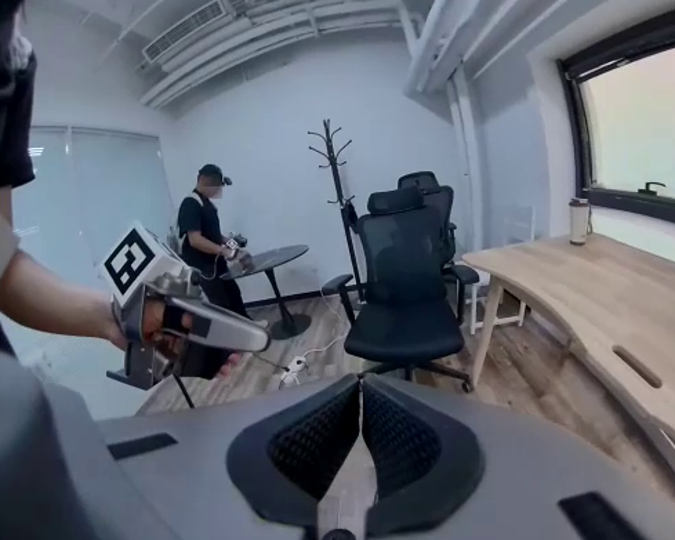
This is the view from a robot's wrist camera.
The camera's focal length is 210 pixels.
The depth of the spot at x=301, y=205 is 2.1 m.
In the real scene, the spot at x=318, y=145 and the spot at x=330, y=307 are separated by 1.6 m, point to point.
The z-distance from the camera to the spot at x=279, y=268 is 2.4 m.
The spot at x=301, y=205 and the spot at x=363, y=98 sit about 1.2 m from each other.
